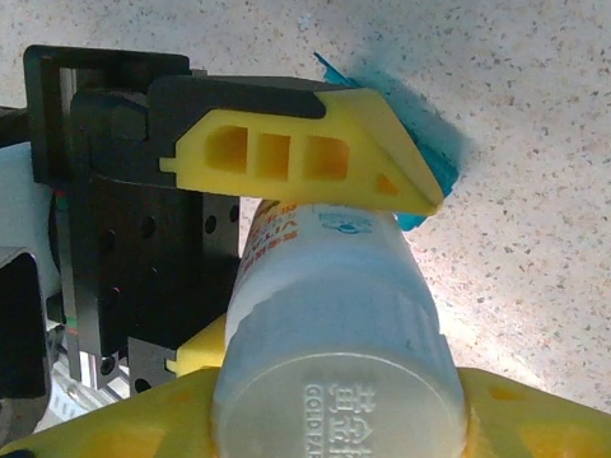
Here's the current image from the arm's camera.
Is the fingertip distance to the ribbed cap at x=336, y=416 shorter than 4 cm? yes
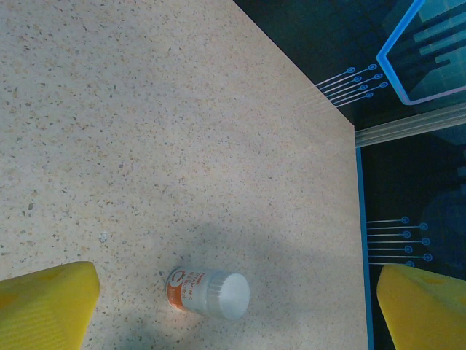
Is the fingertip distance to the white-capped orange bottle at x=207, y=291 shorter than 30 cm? yes
